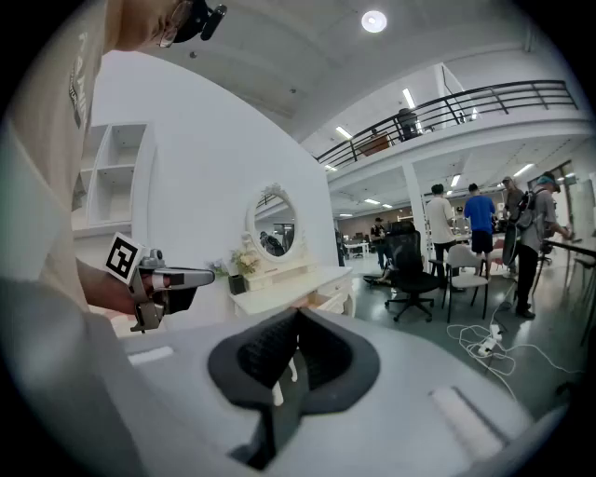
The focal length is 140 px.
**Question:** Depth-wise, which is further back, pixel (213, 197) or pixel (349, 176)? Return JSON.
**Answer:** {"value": "pixel (349, 176)"}

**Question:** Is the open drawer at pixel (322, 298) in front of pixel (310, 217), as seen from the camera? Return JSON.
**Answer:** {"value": true}

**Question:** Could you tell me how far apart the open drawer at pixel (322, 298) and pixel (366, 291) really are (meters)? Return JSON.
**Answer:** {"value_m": 1.97}

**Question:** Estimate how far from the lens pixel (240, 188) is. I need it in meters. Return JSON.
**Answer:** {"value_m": 1.10}

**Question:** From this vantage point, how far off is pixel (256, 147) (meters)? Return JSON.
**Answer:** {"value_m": 1.22}

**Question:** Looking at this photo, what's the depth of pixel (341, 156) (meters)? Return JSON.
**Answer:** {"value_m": 3.80}

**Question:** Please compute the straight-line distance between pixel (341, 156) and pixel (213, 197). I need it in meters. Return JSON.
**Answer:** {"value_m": 4.03}

